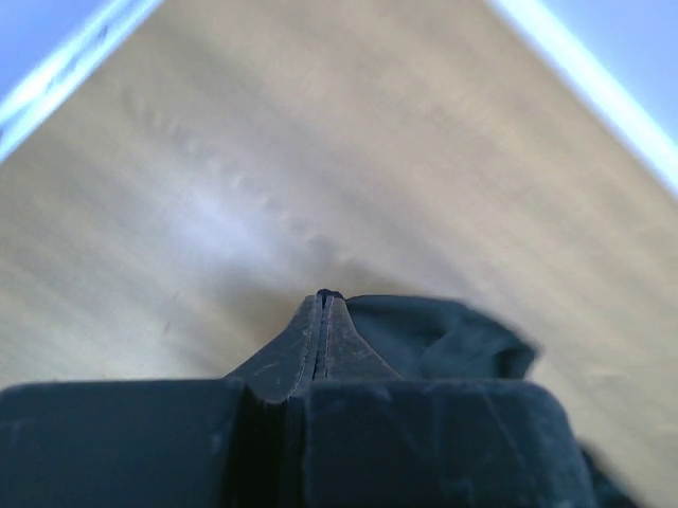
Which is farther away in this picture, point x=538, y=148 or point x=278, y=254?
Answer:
point x=538, y=148
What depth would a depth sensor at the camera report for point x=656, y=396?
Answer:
45.1 centimeters
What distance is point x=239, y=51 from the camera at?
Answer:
35.3 centimeters
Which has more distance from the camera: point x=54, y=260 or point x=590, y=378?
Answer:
point x=590, y=378
